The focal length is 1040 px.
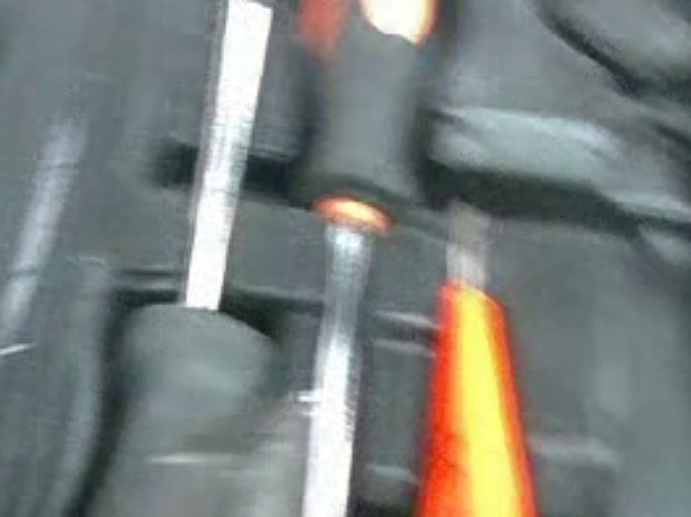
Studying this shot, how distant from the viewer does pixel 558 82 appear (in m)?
0.21

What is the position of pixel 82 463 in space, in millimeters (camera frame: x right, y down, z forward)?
(-34, 27, 137)

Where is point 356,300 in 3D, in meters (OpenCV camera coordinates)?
(0.002, 0.007, 0.168)

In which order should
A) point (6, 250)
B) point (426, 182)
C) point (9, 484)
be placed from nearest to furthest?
1. point (9, 484)
2. point (6, 250)
3. point (426, 182)

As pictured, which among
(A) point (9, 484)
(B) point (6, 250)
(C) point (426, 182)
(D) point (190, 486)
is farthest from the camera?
(C) point (426, 182)

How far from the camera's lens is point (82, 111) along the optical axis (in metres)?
0.18

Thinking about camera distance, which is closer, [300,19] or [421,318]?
[421,318]

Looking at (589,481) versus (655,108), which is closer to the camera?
(589,481)

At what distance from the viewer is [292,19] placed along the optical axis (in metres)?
0.22

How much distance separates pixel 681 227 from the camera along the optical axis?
20.1cm

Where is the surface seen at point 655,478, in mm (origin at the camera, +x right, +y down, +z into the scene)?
(51, 36, 165)

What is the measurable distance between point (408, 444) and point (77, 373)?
0.05 metres

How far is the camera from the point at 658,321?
18.9 cm

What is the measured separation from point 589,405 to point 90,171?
8.7 centimetres

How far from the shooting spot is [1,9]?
0.20 meters

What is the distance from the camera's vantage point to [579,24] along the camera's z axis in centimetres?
22.9

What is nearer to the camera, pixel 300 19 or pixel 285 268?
pixel 285 268

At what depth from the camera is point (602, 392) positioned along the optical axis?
0.16 metres

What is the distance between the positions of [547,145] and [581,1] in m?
0.05

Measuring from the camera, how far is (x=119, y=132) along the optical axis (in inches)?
7.11

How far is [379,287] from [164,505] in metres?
0.10

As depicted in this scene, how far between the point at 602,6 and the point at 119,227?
12.5cm

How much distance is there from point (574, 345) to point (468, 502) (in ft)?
0.13
